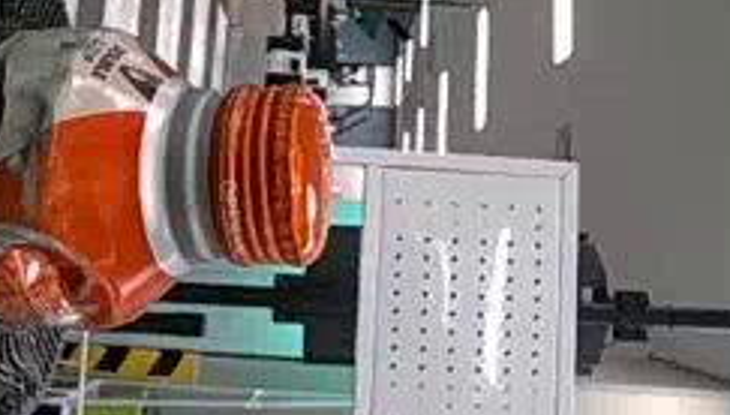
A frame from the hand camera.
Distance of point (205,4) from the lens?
I'd estimate 537.5 centimeters.
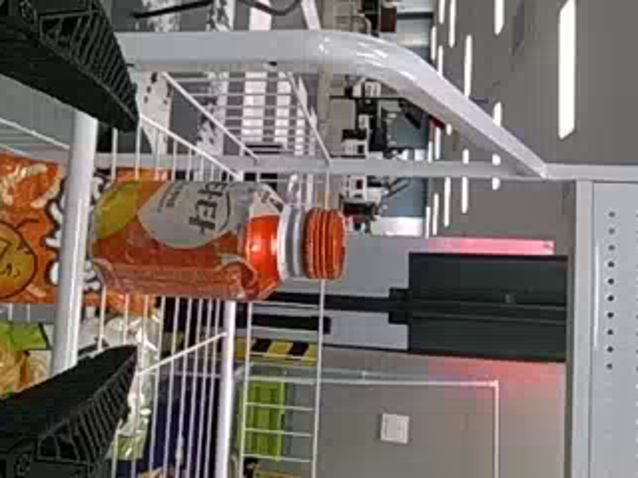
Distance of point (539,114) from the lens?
I'd estimate 454.6 centimeters.
